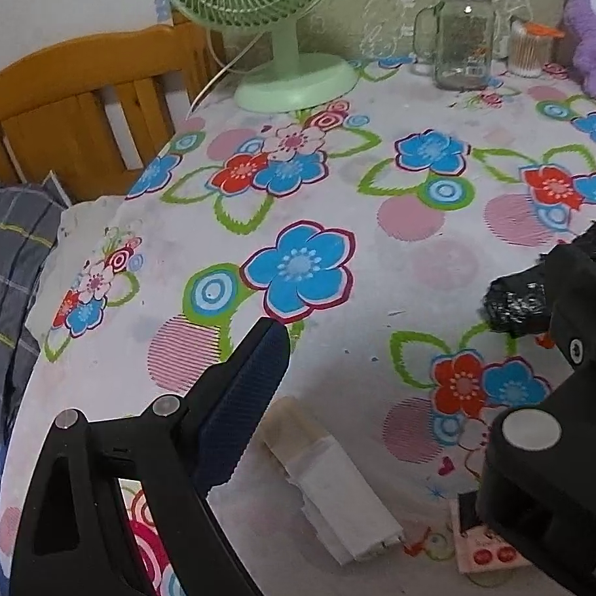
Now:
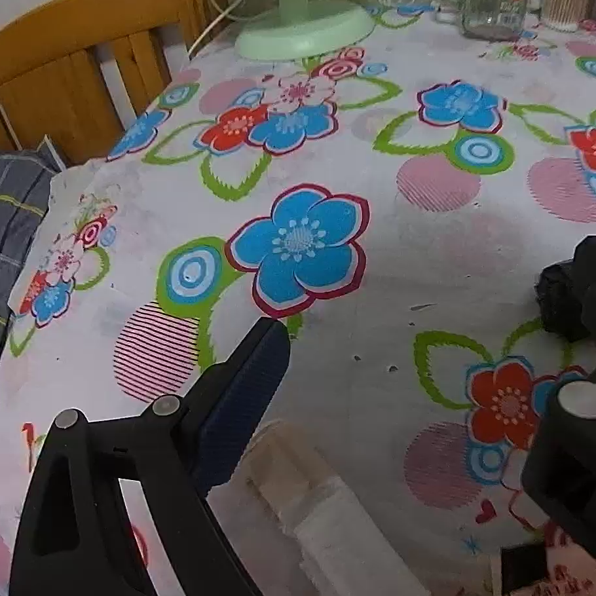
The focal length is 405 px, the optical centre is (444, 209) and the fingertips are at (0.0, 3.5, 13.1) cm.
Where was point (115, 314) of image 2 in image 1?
[147, 325]
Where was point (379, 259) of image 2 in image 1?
[363, 278]
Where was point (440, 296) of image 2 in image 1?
[410, 305]
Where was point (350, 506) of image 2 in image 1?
[341, 459]
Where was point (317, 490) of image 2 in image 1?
[315, 445]
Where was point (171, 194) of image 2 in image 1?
[190, 228]
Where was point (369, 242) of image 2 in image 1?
[355, 265]
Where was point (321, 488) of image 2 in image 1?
[319, 444]
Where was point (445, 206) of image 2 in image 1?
[415, 237]
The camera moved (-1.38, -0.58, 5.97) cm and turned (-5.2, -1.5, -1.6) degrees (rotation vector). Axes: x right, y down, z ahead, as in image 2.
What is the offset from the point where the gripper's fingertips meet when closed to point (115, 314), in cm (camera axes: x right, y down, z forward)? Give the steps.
In image 1: (147, 325)
Lens distortion: too large to triangulate
Depth ≈ 16.9 cm
Right of the camera ≈ -18.9 cm
Down from the camera ≈ 6.0 cm
From the fingertips = (right, down, depth) − fingertips = (-18.9, 6.0, 16.9) − (0.0, 3.5, 13.1) = (-18.9, 2.5, 3.8) cm
Between the fingers? no
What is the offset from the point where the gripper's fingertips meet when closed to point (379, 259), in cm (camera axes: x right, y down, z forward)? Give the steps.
In image 1: (363, 278)
Lens distortion: too large to triangulate
Depth ≈ 21.3 cm
Right of the camera = (x − centre x) × depth / focal length = (379 − 444) × 21.3 / 405 = -3.4 cm
Down from the camera = (y − centre y) × depth / focal length = (259 − 209) × 21.3 / 405 = 2.6 cm
From the fingertips = (right, down, depth) − fingertips = (-3.4, 2.6, 21.3) − (0.0, 3.5, 13.1) = (-3.4, -0.9, 8.2) cm
Between the fingers? no
